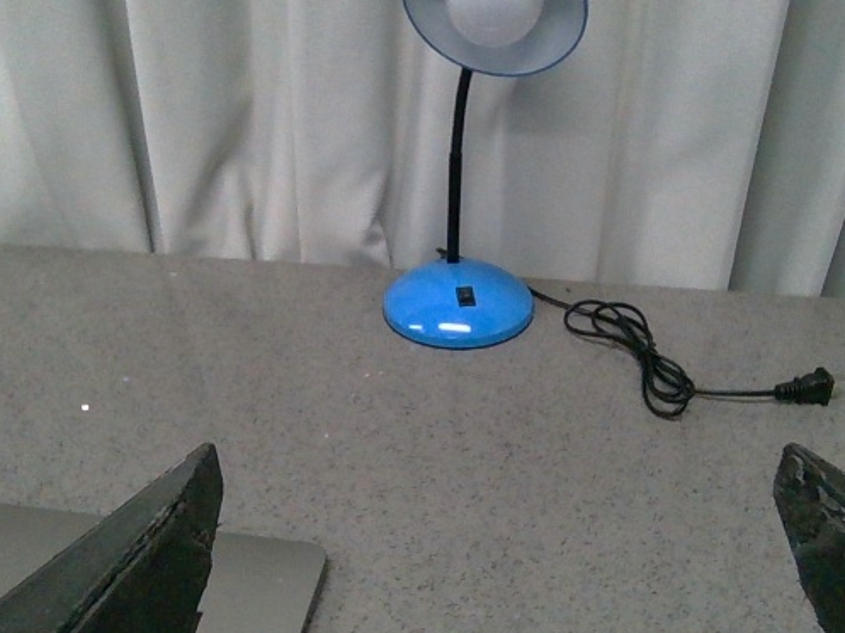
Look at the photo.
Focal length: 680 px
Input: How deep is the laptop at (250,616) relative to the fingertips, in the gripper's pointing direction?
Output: 14 cm.
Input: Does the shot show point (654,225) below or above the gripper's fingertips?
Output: Above.
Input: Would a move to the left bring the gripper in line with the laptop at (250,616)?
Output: Yep.
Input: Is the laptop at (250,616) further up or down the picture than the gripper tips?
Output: Down.
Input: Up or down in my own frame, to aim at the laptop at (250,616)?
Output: Down.
